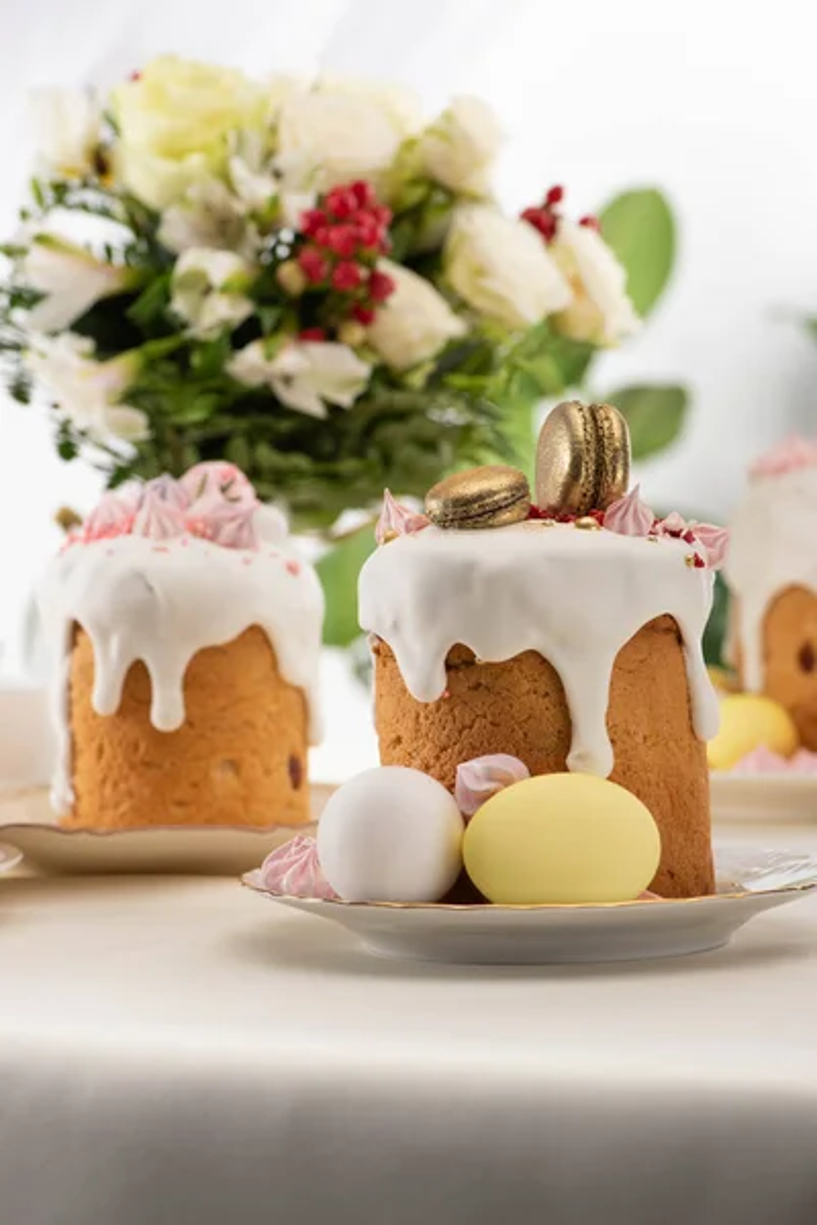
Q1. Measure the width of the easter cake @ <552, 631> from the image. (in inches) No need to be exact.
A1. 5 inches

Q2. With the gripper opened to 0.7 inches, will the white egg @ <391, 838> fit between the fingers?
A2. no

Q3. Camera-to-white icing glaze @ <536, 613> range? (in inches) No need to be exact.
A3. 33 inches

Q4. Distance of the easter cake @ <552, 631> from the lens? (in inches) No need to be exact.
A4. 33 inches

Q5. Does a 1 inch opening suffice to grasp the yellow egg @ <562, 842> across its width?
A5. no

